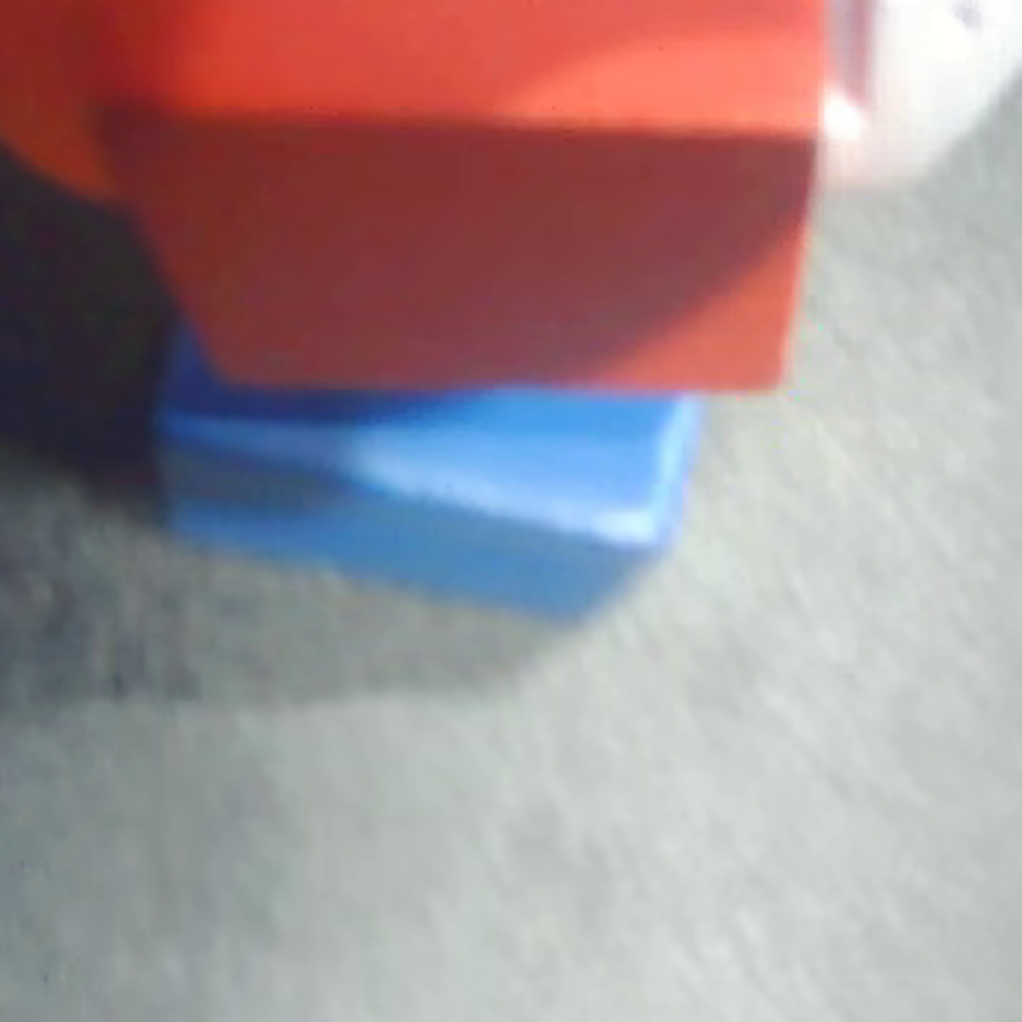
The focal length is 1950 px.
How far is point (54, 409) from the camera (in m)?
0.112
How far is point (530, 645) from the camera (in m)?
0.111
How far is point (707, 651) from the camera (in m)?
0.111
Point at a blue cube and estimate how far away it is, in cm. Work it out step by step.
Location: (521, 497)
Endpoints: (162, 455), (679, 512)
Apparent size = sqrt((679 - 162)^2 + (512 - 455)^2) = 520 px
Actual size ≈ 2.6 cm
Depth = focal length * actual size / apparent size = 1950 * 2.6 / 520 = 9.8 cm
